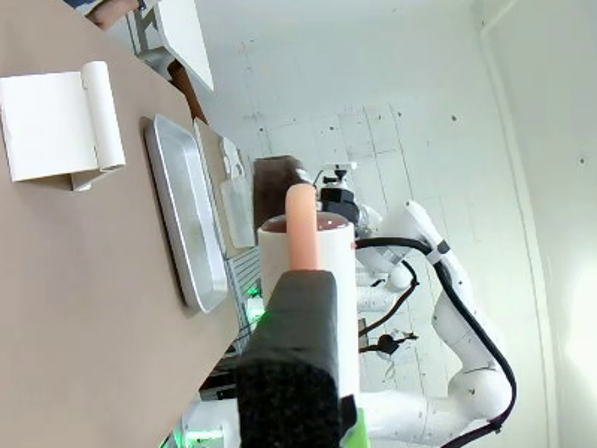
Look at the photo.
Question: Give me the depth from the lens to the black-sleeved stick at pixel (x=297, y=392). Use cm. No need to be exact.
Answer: about 9 cm

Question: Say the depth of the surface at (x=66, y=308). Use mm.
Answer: about 495 mm

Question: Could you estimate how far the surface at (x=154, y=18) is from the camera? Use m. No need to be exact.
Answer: about 1.25 m

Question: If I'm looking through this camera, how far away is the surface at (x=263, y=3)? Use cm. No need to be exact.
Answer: about 353 cm

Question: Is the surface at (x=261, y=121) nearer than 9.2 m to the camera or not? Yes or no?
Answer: yes

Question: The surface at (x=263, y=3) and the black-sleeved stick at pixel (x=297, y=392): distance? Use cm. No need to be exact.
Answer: about 378 cm

